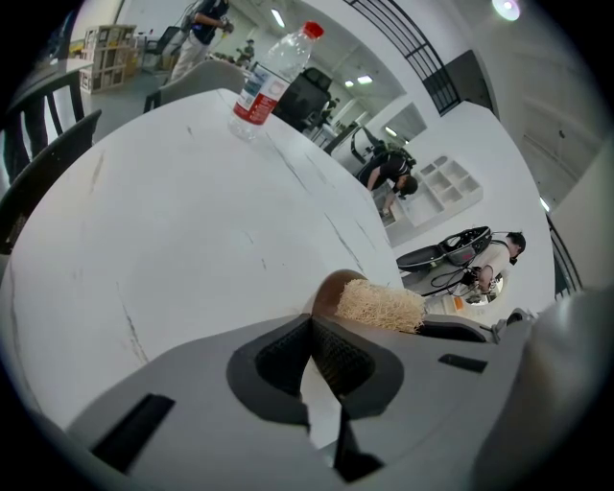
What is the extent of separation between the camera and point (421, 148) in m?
2.221

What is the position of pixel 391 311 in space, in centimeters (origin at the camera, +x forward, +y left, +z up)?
(9.2, -6.2, -5.1)

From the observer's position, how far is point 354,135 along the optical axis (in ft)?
7.002

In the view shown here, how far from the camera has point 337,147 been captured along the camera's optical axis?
2369 mm

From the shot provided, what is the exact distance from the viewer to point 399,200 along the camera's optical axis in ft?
6.048

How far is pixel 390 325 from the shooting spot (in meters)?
0.091

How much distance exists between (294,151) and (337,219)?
0.678ft

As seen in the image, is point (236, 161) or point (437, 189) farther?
point (437, 189)

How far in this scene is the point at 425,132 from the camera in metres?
2.253

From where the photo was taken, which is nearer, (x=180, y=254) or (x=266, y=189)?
(x=180, y=254)

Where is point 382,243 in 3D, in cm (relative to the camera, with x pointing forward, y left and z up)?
(42.5, -23.2, -0.1)

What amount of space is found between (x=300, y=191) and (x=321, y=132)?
3548 millimetres

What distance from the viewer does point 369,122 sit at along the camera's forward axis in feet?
8.161

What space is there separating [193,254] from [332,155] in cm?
291.9

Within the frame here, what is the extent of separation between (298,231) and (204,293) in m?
0.141

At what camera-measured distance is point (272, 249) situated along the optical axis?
0.165m

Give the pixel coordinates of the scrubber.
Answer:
[379,303]

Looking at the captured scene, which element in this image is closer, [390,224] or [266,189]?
[266,189]
